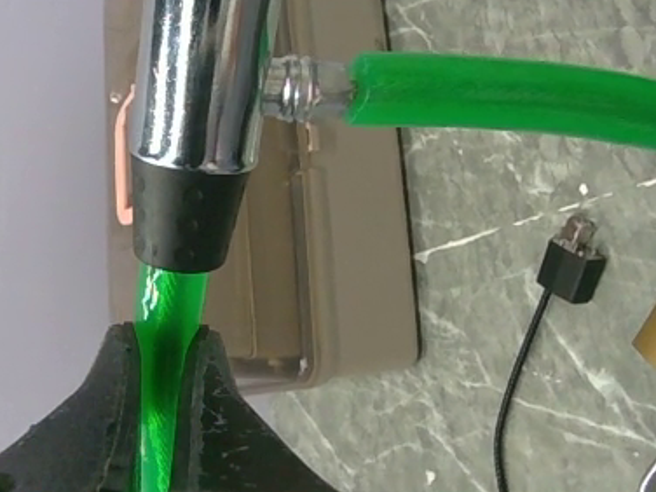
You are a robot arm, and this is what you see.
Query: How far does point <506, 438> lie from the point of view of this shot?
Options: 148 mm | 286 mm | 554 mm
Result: 554 mm
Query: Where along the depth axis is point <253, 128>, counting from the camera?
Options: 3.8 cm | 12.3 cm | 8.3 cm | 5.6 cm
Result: 12.3 cm
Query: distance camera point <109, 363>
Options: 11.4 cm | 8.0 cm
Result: 11.4 cm
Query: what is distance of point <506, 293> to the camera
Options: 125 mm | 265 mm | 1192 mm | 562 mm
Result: 562 mm
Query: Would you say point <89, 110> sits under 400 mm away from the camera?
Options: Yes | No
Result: No
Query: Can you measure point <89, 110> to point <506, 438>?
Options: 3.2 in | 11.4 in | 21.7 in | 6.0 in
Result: 21.7 in
